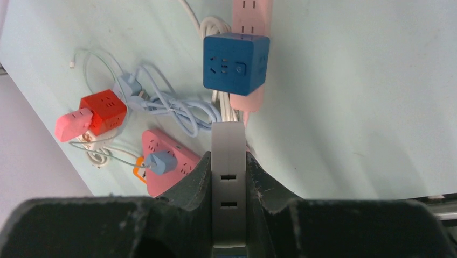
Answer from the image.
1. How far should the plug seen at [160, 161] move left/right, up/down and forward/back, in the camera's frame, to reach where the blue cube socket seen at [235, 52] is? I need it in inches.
right: 5.0 in / up: 5.4 in / back: 6.3 in
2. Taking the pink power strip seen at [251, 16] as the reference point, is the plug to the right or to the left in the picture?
left
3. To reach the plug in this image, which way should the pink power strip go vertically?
down
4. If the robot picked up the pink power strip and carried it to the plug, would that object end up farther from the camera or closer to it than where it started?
farther
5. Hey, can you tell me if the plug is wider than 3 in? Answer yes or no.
no
